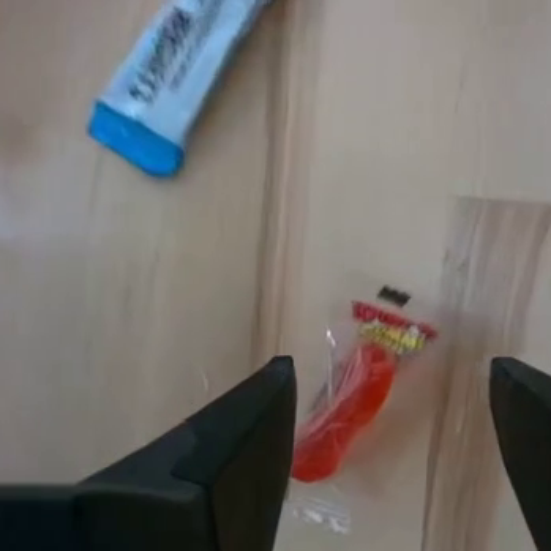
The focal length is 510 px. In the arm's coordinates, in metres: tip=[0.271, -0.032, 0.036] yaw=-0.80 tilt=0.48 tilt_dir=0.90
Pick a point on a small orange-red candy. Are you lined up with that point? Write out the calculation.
Small orange-red candy: pixel (344, 419)
Spot straight below the gripper: (392, 371)
Offset right in the image ~ -0.015 m
Offset up in the image ~ -0.014 m
Image right, in the arm's axes = (cos(yaw), sin(yaw)) = (cos(-0.80), sin(-0.80)) = (0.697, -0.717)
Image up, in the arm's axes = (-sin(yaw), cos(yaw)) = (0.717, 0.697)
Move = offset right * image right + offset up * image up = -0.015 * (0.697, -0.717) + (-0.014) * (0.717, 0.697) = (-0.020, 0.001) m
Goal = tip + move = (0.271, -0.032) + (-0.020, 0.001) = (0.251, -0.031) m
Distance to move = sqrt((-0.020)**2 + 0.001**2) = 0.02002 m
Lined up (within 0.02 m)? 0.02002 >= 0.02, so no
